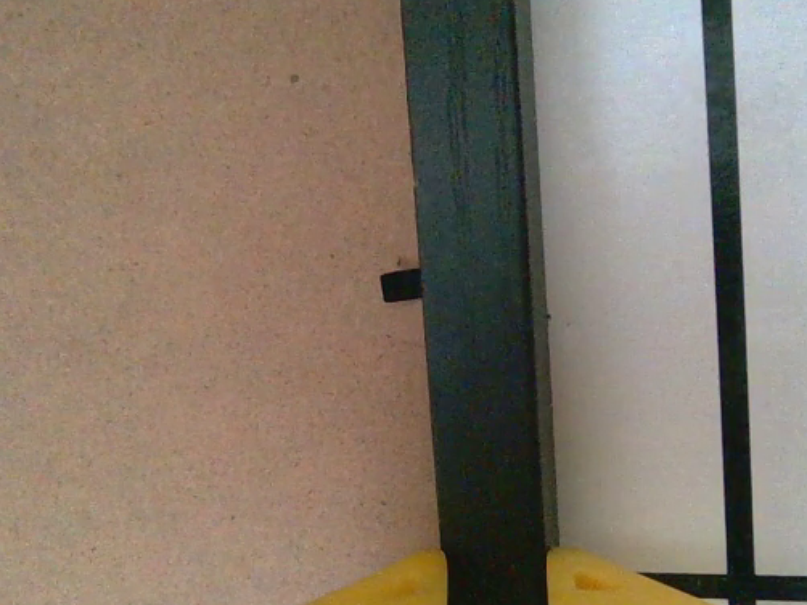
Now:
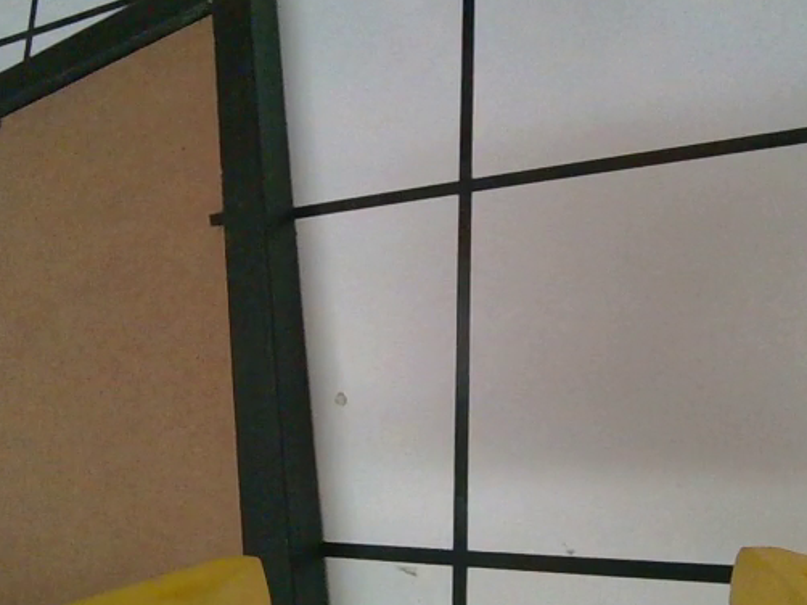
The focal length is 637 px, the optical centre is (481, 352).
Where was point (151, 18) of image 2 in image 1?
out of view
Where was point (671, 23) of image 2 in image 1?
out of view
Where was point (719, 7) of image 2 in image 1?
out of view
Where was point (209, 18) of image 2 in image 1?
out of view
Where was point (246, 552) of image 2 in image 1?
on the gripper
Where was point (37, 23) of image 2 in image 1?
out of view
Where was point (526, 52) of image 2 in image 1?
out of view
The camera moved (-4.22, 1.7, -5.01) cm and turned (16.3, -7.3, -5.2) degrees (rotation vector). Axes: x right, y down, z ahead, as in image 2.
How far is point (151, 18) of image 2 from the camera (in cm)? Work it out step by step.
Match in image 1: out of view, so can't triangulate
Depth: about 22.3 cm
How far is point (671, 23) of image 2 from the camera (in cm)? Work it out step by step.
Match in image 1: out of view, so can't triangulate
Depth: about 16.4 cm
